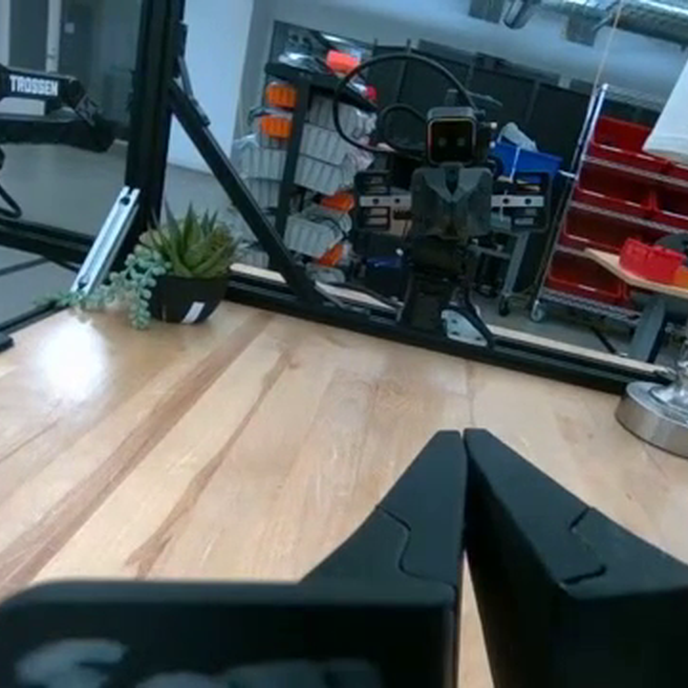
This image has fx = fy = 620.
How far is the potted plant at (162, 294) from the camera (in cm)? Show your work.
Real size ≈ 8.4 cm
Endpoints: (132, 254), (184, 322)
Apparent size = √((184 − 132)² + (322 − 254)²) = 86 px
Distance = focal length × real size / apparent size = 620 × 8.4 / 86 = 60.6 cm
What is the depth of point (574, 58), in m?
4.348
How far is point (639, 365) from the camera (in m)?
0.830
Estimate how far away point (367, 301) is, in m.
0.810
